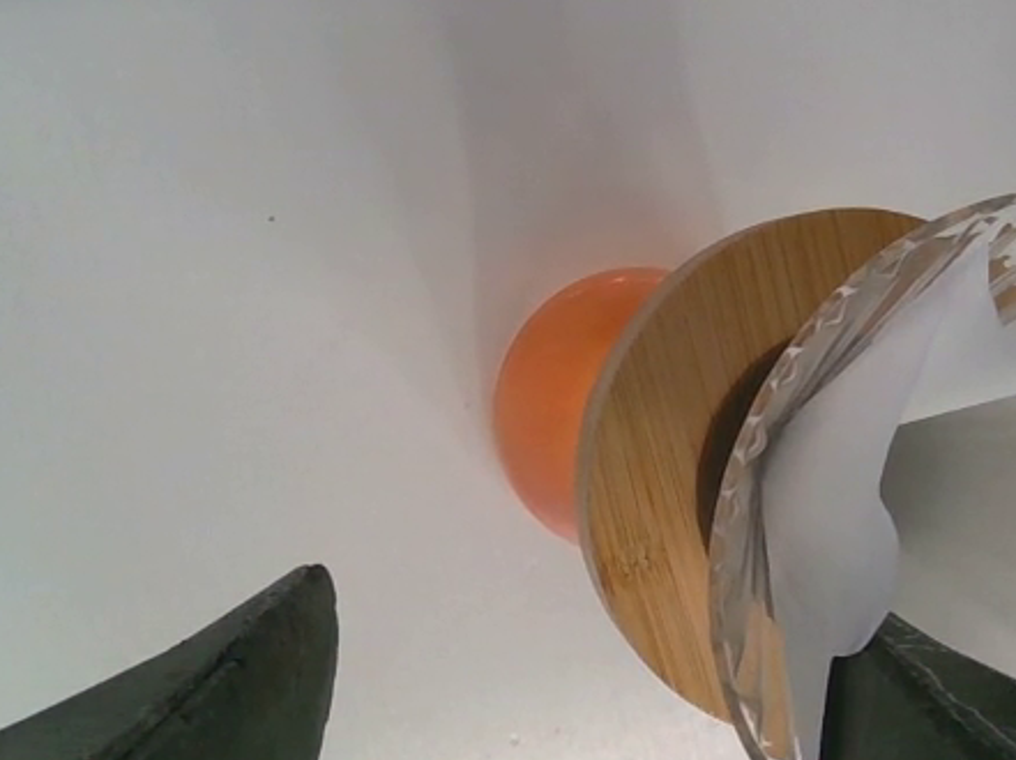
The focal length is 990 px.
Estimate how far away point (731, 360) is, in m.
0.17
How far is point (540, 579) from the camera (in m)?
0.32
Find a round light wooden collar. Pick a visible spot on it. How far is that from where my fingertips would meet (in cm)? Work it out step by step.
Where the fingertips would meet: pixel (559, 584), depth ≈ 14.9 cm
Round light wooden collar: pixel (731, 307), depth ≈ 17.4 cm
Forward = object depth - fingertip depth = 17.4 - 14.9 = 2.5 cm
Right of the fingertips ≈ 3.0 cm
Down from the fingertips ≈ -4.6 cm
Straight-line distance = √(forward² + right² + down²) = √(2.5² + 3.0² + (-4.6)²) = 6.0 cm
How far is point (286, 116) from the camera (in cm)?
28.2
